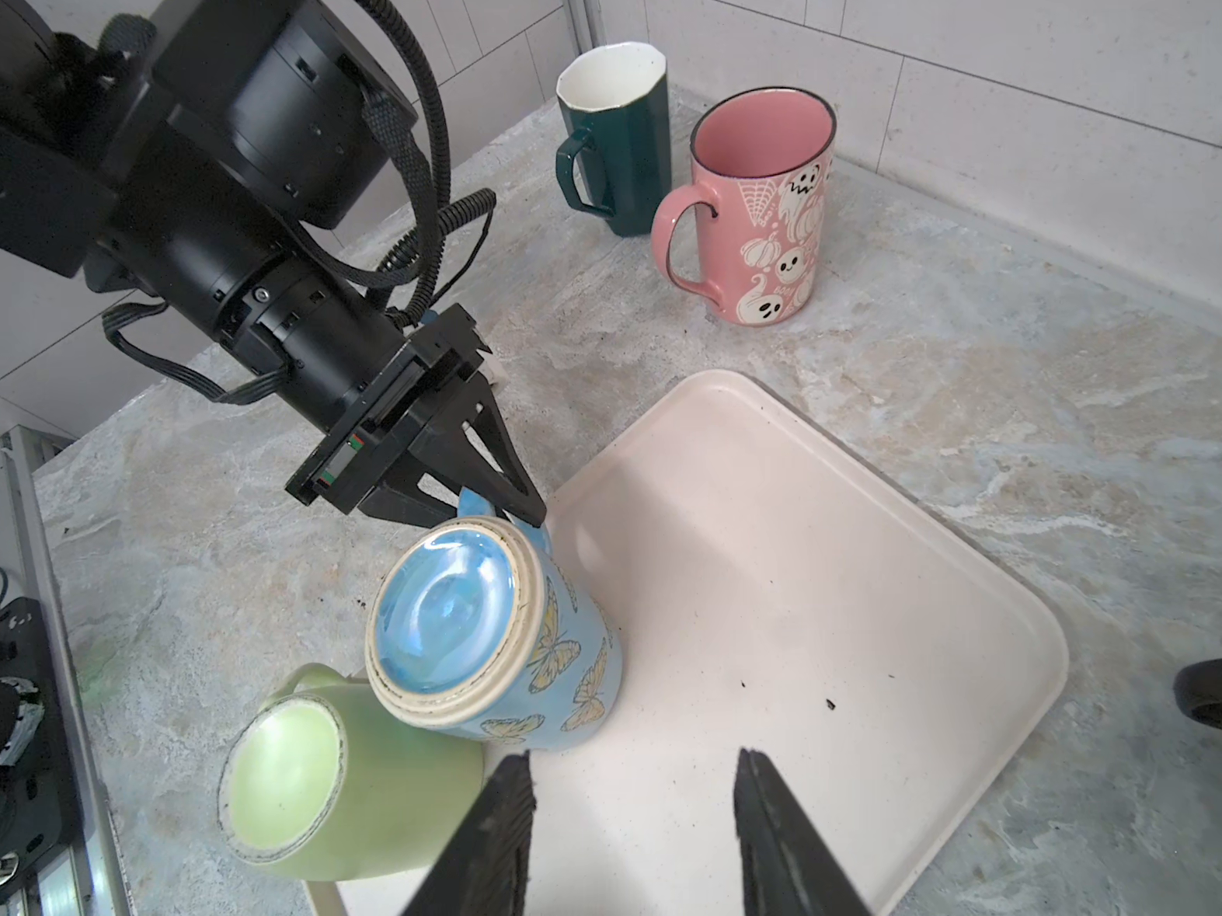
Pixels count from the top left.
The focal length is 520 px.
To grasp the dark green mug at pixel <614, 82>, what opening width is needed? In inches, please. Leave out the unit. 3.2
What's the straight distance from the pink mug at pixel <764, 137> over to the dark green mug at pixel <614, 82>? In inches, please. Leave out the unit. 6.0
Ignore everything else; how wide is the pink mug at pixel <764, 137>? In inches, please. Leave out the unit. 3.9
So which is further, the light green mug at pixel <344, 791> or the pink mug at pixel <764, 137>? pink mug
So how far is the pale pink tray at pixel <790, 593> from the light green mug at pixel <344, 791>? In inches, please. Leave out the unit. 9.3
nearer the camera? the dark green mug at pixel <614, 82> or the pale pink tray pale pink tray
